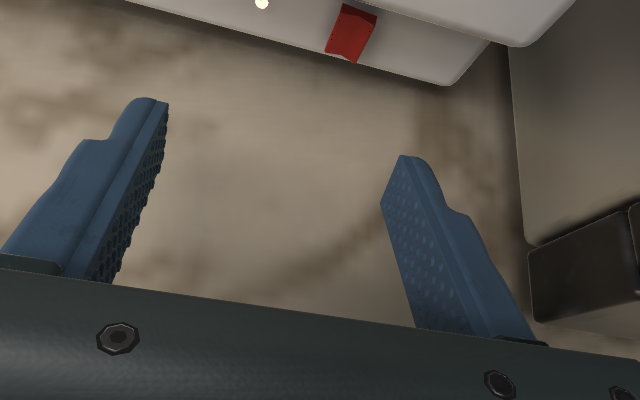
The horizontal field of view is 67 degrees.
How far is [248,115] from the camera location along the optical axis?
199mm

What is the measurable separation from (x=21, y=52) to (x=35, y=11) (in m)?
0.021

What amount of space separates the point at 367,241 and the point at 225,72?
0.093m

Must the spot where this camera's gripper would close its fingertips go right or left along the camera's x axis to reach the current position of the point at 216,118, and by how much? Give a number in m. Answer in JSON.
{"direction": "left", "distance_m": 0.030}

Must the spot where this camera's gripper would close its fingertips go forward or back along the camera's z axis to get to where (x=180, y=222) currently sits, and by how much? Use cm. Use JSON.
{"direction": "forward", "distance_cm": 2.3}

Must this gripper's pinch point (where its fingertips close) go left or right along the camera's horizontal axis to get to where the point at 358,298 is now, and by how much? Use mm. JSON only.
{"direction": "right", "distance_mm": 26}

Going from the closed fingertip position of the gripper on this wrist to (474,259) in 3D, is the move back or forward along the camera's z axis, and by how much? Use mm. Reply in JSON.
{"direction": "back", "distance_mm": 38}

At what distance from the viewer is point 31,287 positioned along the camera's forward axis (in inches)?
2.32

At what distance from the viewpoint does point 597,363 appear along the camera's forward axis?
7.6 cm

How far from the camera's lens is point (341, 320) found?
6.9cm

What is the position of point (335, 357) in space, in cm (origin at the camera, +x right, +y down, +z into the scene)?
(0.2, 2.1, 6.3)

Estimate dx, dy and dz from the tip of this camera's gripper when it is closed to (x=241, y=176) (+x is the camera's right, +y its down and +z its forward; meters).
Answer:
(-0.019, 0.004, 0.036)

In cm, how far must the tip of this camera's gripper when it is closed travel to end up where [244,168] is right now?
4.2

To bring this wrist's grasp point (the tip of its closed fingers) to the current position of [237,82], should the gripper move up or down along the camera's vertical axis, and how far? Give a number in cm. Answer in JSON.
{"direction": "up", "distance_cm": 3.6}

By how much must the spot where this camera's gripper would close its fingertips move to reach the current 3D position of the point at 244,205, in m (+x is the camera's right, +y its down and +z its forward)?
(-0.017, 0.016, 0.032)

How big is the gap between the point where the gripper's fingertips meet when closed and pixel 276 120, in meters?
0.055

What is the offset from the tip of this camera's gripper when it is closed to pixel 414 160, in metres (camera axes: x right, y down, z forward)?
(0.041, 0.001, -0.001)

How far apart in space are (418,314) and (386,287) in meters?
0.067

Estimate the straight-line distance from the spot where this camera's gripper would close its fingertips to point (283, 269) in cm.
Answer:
4.7

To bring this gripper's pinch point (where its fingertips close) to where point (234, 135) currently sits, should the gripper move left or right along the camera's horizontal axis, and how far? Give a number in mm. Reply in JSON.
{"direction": "left", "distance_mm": 23}
